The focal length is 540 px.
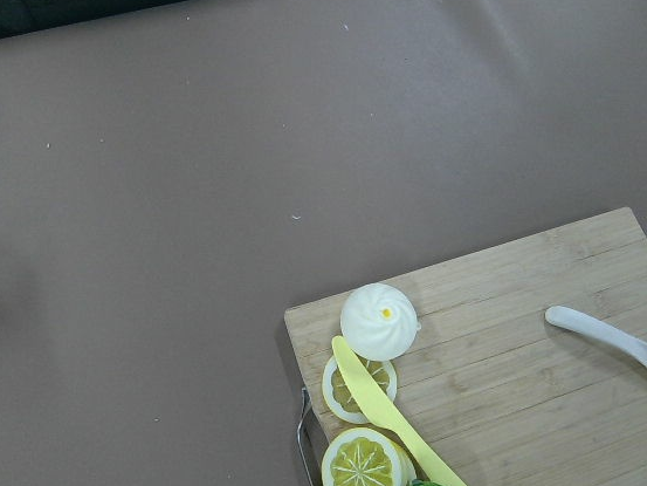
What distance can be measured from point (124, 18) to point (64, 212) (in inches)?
8.44

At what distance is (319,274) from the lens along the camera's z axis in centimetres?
46.8

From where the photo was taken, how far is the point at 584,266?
0.479 m

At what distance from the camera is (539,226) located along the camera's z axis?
0.502 m

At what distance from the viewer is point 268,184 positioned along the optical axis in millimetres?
492

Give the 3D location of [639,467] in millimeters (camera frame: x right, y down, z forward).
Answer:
(244, 173, 425)

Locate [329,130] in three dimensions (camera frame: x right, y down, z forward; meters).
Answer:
(0.005, -0.107, 0.517)

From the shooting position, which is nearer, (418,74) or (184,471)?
(184,471)

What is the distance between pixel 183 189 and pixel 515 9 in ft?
1.322

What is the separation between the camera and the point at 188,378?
0.428 meters

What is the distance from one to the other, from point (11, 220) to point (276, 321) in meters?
0.243

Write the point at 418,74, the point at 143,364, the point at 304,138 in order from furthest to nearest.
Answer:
the point at 418,74, the point at 304,138, the point at 143,364

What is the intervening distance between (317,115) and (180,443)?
0.313 meters

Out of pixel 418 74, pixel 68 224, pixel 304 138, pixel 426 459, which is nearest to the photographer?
pixel 426 459

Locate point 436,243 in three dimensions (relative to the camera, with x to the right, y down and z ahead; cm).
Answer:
(10.1, 0.0, 48.7)

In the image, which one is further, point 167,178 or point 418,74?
point 418,74

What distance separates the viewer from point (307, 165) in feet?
1.648

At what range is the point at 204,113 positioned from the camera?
511 mm

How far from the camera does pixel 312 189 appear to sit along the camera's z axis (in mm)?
495

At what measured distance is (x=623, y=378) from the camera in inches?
17.60

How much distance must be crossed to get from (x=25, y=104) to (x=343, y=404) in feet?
1.289

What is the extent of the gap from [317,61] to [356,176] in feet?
0.430

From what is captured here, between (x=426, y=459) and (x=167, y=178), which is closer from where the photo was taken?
(x=426, y=459)
